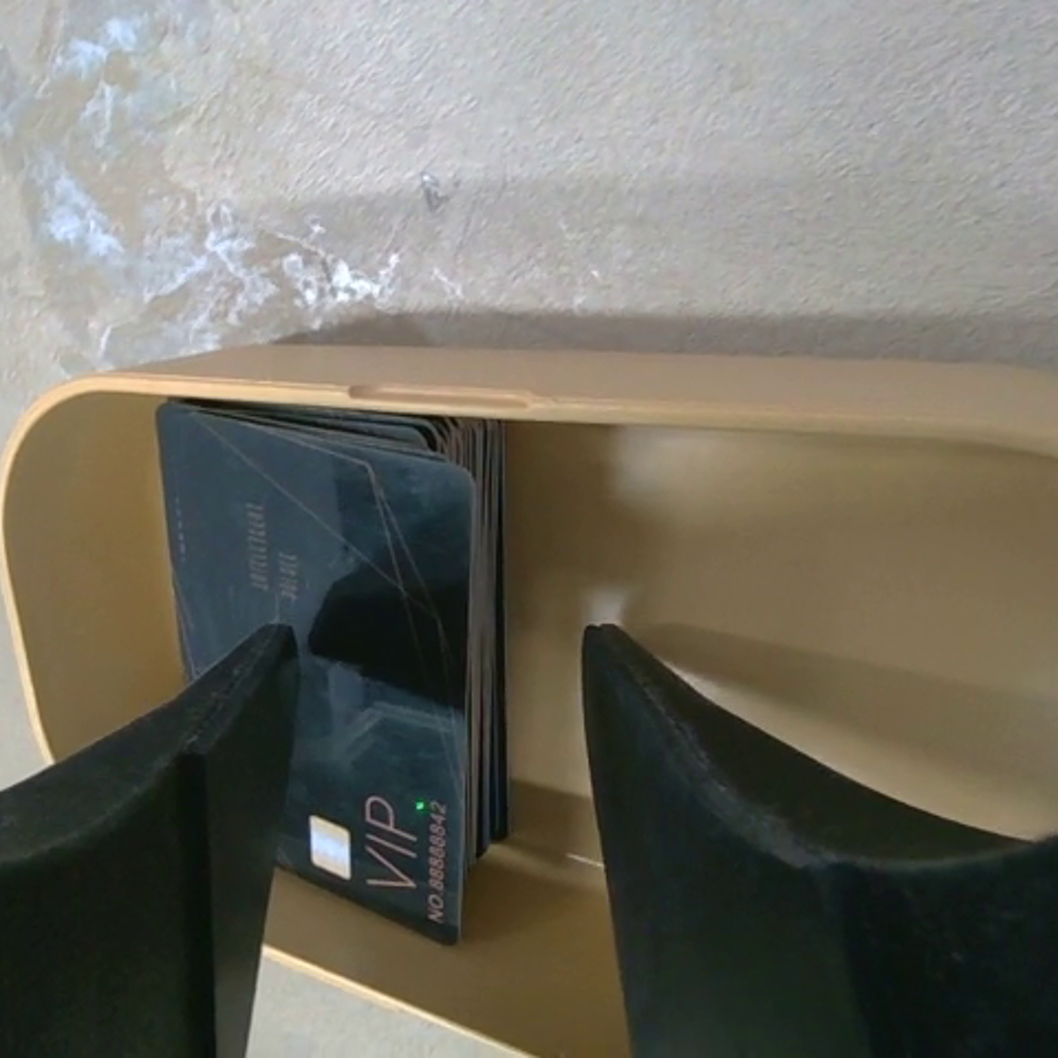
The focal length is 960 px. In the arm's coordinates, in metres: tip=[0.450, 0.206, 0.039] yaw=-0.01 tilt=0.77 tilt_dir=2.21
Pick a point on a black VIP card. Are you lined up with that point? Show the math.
Black VIP card: pixel (322, 516)
Going straight down, the gripper lands at: (437, 642)
Offset right in the picture ≈ -0.015 m
Offset up in the picture ≈ 0.020 m
Picture right, in the arm's axes = (cos(yaw), sin(yaw)) = (cos(-0.01), sin(-0.01)) = (1.000, -0.010)
Picture up, in the arm's axes = (-sin(yaw), cos(yaw)) = (0.010, 1.000)
Move = offset right × picture right + offset up × picture up = -0.015 × (1.000, -0.010) + 0.020 × (0.010, 1.000) = (-0.015, 0.020) m
Target = tip + move = (0.450, 0.206) + (-0.015, 0.020) = (0.435, 0.226) m
Length of the move = √((-0.015)² + 0.020²) = 0.025 m
Lined up (within 0.02 m)? 0.025 ≥ 0.02, so no
